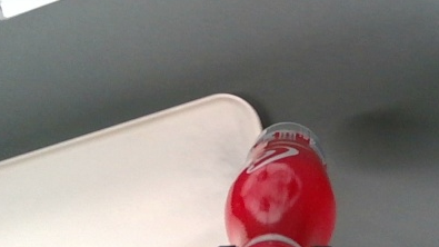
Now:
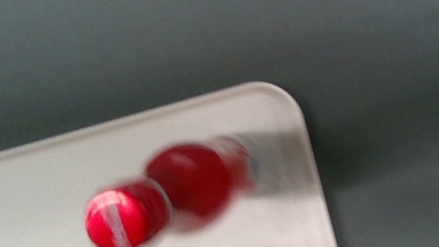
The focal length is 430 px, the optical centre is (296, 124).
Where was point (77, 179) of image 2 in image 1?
[80, 177]
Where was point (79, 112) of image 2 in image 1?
[79, 122]
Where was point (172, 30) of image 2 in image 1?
[151, 50]
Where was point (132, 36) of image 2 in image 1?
[119, 56]
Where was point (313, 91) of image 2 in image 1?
[270, 99]
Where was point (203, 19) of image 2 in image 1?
[176, 40]
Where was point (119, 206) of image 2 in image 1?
moved
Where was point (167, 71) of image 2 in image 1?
[148, 85]
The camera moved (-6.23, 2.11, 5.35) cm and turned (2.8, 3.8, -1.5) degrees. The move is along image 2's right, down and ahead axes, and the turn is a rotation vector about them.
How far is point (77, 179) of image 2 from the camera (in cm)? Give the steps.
Match in image 1: (80, 177)
Lens distortion: small
Without the rotation = (80, 177) rotated by (-2.8, -3.8, 1.5) degrees = (40, 195)
Disparity in x = 40 - 77 = -37 px
Pixels from centre = 40 - 296 = -256 px
Depth = (focal length · move right - pixels from centre · move ahead) / disparity = (430 · (-6.23) - (-256) · 5.35) / (-37) = (-2678.9 - (-1369.6)) / (-37) = -1309.3 / (-37) = 35.4 cm
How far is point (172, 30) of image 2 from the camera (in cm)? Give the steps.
Match in image 1: (151, 50)
Lens distortion: small
Without the rotation = (151, 50) rotated by (-2.8, -3.8, 1.5) degrees = (121, 66)
Disparity in x = 121 - 172 = -51 px
Pixels from centre = 121 - 296 = -175 px
Depth = (focal length · move right - pixels from centre · move ahead) / disparity = (430 · (-6.23) - (-175) · 5.35) / (-51) = (-2678.9 - (-936.25)) / (-51) = -1742.65 / (-51) = 34.2 cm
